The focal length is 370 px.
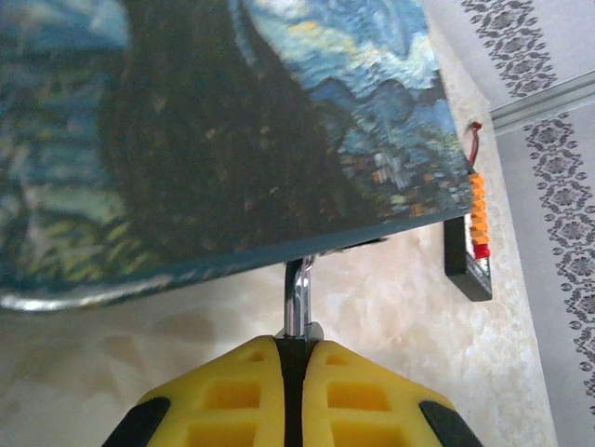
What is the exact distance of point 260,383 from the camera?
0.070m

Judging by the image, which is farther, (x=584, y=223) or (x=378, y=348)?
(x=584, y=223)

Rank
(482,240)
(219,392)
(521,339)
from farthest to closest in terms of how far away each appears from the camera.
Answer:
1. (521,339)
2. (482,240)
3. (219,392)

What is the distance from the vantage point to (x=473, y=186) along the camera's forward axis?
1.216ft

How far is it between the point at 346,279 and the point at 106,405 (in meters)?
0.133

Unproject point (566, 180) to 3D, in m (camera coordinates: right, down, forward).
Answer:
(0.471, -0.079, 0.618)

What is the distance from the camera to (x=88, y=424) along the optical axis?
9.9 centimetres

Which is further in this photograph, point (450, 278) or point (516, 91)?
point (516, 91)

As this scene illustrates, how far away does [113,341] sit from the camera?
0.355 feet

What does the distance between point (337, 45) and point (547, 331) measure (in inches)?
26.34

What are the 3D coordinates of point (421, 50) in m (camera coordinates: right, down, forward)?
(0.049, -0.066, 0.137)

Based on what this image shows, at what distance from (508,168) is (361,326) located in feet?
2.069

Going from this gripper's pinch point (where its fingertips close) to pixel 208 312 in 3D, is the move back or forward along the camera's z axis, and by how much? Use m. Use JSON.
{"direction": "forward", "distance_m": 0.041}

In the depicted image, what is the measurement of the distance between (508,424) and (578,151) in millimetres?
500

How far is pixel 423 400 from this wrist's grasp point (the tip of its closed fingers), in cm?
3.8

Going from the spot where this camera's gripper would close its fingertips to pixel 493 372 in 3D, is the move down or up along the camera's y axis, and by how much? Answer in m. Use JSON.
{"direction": "down", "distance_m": 0.109}

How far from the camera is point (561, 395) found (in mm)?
552

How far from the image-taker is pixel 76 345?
10.1cm

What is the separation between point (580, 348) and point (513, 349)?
218 mm

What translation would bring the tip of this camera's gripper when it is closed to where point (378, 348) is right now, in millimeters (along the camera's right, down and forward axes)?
(50, 37, 120)

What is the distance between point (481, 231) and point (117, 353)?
1.083ft

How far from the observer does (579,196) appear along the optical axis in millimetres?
600

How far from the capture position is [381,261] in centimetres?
23.9

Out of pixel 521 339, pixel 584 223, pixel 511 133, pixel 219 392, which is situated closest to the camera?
pixel 219 392

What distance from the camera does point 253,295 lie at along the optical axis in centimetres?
15.2

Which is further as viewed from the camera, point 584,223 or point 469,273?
point 584,223

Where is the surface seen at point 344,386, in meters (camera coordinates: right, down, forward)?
(0.010, 0.031, 0.071)
